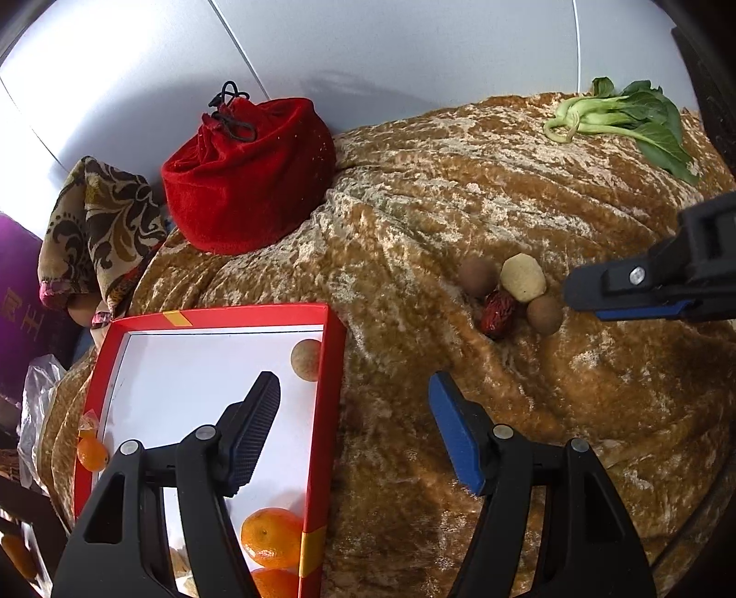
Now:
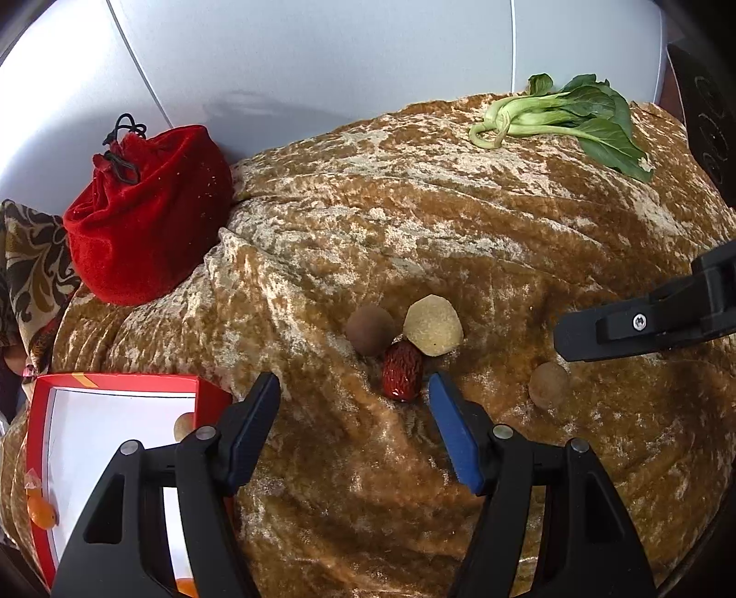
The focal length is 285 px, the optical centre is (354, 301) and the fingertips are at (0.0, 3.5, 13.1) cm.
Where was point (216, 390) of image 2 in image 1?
[338, 320]
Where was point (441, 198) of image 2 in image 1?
[527, 180]
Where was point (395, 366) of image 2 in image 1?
[493, 309]
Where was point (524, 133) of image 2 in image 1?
[590, 131]
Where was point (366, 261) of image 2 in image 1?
[468, 224]
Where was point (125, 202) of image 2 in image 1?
[242, 155]
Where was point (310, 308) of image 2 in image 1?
[424, 257]
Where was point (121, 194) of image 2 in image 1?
[239, 148]
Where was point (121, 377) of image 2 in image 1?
[229, 311]
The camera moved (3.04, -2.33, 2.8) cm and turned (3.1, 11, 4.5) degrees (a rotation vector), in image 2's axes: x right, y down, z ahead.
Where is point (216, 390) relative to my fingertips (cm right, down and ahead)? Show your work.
Same point in image 1: (338, 320)
Lens distortion: too large to triangulate
Estimated depth ≈ 12.5 cm
Right of the camera ≈ -6.8 cm
Down from the camera ≈ 4.4 cm
Offset = (right, down, depth) - fingertips = (-6.8, 4.4, 12.5) - (0.0, 3.5, 13.1) = (-6.8, 0.9, -0.6) cm
If I closed now, would that point be between the fingertips? no
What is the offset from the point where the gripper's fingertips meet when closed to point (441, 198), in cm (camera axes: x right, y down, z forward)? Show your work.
Same point in image 1: (527, 180)
Lens distortion: too large to triangulate
Estimated depth ≈ 15.8 cm
Right of the camera ≈ 5.2 cm
Down from the camera ≈ -6.2 cm
Offset = (right, down, depth) - fingertips = (5.2, -6.2, 15.8) - (0.0, 3.5, 13.1) = (5.2, -9.7, 2.7) cm
If I closed now, would that point be between the fingertips? no
